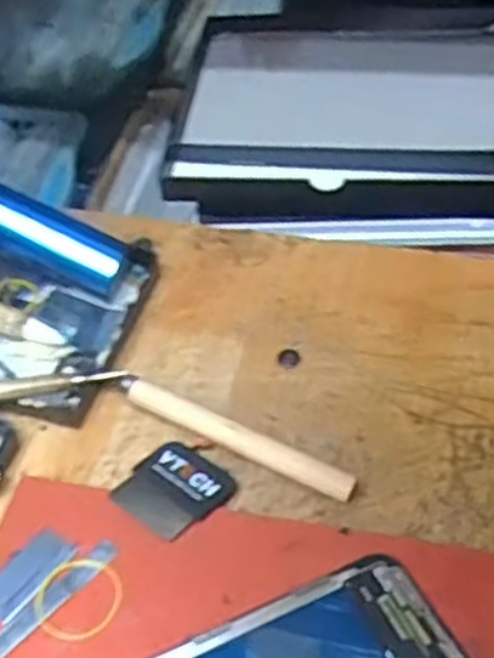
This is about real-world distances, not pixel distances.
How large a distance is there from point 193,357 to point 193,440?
0.048 metres

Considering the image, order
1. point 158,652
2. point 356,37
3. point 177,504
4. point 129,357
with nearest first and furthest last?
point 158,652 → point 177,504 → point 129,357 → point 356,37

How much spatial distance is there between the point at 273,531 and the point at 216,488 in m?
0.028

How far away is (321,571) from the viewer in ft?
1.041

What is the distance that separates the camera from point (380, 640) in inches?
11.69

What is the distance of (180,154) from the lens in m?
0.475

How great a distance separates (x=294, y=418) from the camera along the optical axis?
1.218 ft

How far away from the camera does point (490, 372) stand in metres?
0.386

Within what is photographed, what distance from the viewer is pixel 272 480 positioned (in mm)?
350

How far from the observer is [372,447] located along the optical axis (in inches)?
14.22

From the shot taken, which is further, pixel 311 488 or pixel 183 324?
pixel 183 324

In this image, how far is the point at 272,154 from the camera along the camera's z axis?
46.0cm

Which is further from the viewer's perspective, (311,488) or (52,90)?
(52,90)

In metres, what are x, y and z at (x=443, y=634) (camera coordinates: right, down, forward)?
(0.068, 0.106, 0.299)

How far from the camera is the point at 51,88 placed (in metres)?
0.702

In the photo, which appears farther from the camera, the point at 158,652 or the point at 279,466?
the point at 279,466

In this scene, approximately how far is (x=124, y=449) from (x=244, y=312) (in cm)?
9.2

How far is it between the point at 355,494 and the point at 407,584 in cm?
4.5

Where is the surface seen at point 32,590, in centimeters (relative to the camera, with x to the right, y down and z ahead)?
(-8.0, 9.8, 31.3)

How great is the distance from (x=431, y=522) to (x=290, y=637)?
2.99 inches

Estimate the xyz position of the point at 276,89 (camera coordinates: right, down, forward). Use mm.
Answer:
(15, -131, 489)

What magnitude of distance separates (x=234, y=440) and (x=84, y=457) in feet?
0.218

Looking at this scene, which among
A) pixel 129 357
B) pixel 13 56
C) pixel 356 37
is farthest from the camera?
pixel 13 56
